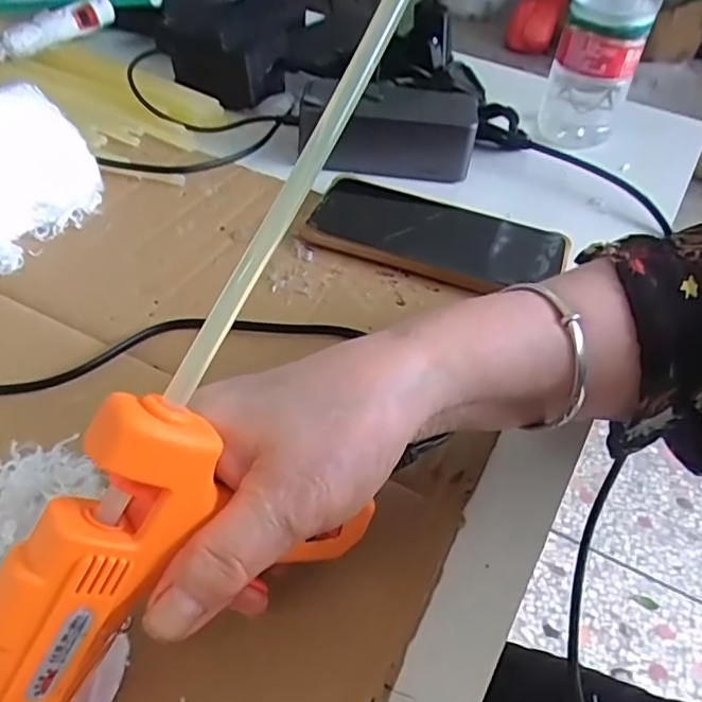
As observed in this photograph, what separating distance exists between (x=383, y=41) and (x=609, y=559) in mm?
1153

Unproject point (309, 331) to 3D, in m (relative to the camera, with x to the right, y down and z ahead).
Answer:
(-0.023, -0.011, 0.346)

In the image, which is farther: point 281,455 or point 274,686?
point 274,686

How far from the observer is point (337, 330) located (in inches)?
13.71

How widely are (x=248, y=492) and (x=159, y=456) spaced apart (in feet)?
0.105

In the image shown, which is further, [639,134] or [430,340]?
[639,134]

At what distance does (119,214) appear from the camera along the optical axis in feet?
1.390

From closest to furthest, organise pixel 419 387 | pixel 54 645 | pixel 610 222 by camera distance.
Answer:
pixel 54 645 → pixel 419 387 → pixel 610 222

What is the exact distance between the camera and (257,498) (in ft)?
0.628

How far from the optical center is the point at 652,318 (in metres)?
0.256

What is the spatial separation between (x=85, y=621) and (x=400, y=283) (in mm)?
260

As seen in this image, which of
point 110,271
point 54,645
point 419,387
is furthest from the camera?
point 110,271

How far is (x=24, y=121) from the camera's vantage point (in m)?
0.408

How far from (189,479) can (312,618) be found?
0.095 meters

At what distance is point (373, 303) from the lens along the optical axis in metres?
0.376

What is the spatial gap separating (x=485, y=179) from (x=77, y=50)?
0.375 metres

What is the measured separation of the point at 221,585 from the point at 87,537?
40 millimetres

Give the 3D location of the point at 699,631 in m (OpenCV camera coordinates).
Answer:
(0.581, 0.468, 1.054)

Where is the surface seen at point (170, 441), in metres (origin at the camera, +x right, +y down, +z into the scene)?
(-0.050, 0.025, 0.175)

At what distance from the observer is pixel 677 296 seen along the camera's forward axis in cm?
25.8

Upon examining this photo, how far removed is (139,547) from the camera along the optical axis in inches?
7.20

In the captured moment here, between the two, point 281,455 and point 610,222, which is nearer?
point 281,455

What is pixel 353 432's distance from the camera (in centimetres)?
19.9
